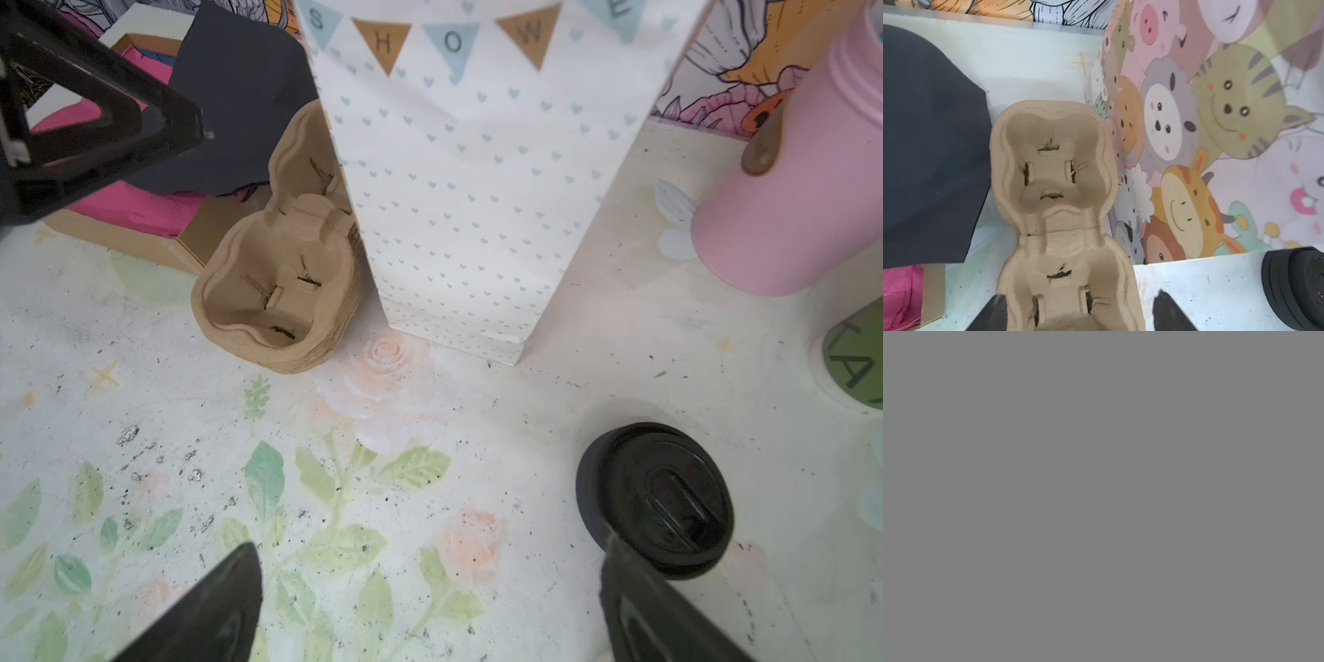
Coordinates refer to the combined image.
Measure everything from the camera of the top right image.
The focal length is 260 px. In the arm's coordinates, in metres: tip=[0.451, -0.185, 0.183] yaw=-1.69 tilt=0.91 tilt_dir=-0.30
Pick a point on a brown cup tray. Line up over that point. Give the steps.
Brown cup tray: pixel (1062, 220)
Going straight down, the gripper lands at: (1042, 298)
Offset right in the image ≈ 0.009 m
Offset up in the image ≈ 0.052 m
Image right, in the arm's axes = (cos(yaw), sin(yaw)) = (cos(-1.69), sin(-1.69)) = (-0.119, -0.993)
Image up, in the arm's axes = (-sin(yaw), cos(yaw)) = (0.993, -0.119)
Move = offset right × image right + offset up × image up = 0.009 × (-0.119, -0.993) + 0.052 × (0.993, -0.119) = (0.051, -0.015) m
Target = tip + move = (0.451, -0.185) + (0.051, -0.015) = (0.502, -0.200) m
Length of the move = √(0.051² + (-0.015)²) = 0.053 m
Lined up already (within 0.02 m)? 0.053 ≥ 0.02, so no
